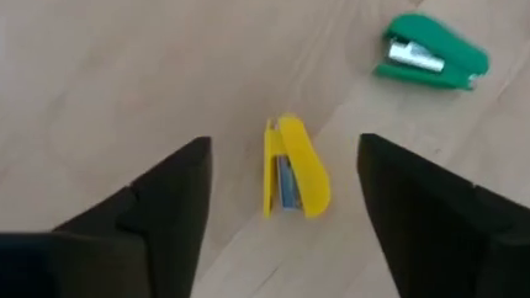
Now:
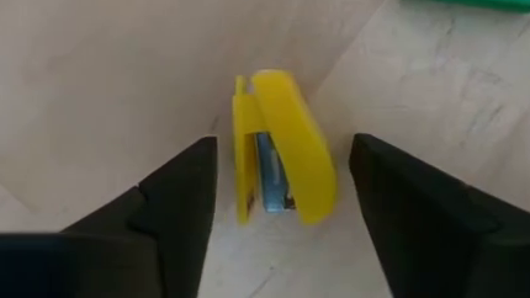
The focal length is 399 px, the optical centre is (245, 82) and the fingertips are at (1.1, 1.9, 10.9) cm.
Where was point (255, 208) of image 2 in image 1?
[275, 208]
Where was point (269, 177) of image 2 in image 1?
[285, 186]
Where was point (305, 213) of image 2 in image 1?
[310, 208]
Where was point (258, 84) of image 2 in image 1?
[281, 123]
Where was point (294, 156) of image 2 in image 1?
[303, 171]
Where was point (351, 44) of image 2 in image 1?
[343, 103]
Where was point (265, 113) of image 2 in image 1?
[285, 142]
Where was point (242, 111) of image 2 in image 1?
[270, 141]
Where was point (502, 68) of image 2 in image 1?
[437, 124]
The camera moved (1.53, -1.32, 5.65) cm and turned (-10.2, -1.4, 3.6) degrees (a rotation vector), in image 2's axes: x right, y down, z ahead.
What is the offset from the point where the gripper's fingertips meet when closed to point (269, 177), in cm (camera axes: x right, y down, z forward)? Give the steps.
Match in image 1: (285, 186)
Lens distortion: small
With the camera's turn undone = (285, 186) rotated by (10.2, 1.4, -3.6) degrees = (298, 110)
Shift in y = 110 − 177 = -67 px
Pixels from centre = 110 − 82 = 28 px
Depth = (focal length × move down − pixels from centre × move ahead) / shift = (399 × (-1.32) − 28 × 5.65) / (-67) = (-526.68 − 158.2) / (-67) = -684.88 / (-67) = 10.2 cm
Right of the camera = (x − centre x) × depth / focal length = (269 − 245) × 10.2 / 399 = 0.6 cm
Down from the camera = (y − centre y) × depth / focal length = (177 − 82) × 10.2 / 399 = 2.4 cm
Offset = (right, down, depth) − fingertips = (0.6, 2.4, 10.2) − (1.1, 1.9, 10.9) = (-0.5, 0.5, -0.7) cm
Would the fingertips close on that exact spot? yes
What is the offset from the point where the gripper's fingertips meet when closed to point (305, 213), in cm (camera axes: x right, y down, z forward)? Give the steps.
Match in image 1: (310, 208)
Lens distortion: small
With the camera's turn undone = (310, 208) rotated by (10.2, 1.4, -3.6) degrees = (323, 129)
Shift in y = 129 − 213 = -84 px
Pixels from centre = 129 − 82 = 47 px
Depth = (focal length × move down − pixels from centre × move ahead) / shift = (399 × (-1.32) − 47 × 5.65) / (-84) = (-526.68 − 265.55) / (-84) = -792.23 / (-84) = 9.4 cm
Right of the camera = (x − centre x) × depth / focal length = (305 − 245) × 9.4 / 399 = 1.4 cm
Down from the camera = (y − centre y) × depth / focal length = (213 − 82) × 9.4 / 399 = 3.1 cm
Offset = (right, down, depth) − fingertips = (1.4, 3.1, 9.4) − (1.1, 1.9, 10.9) = (0.3, 1.2, -1.5) cm
Would the fingertips close on that exact spot? yes
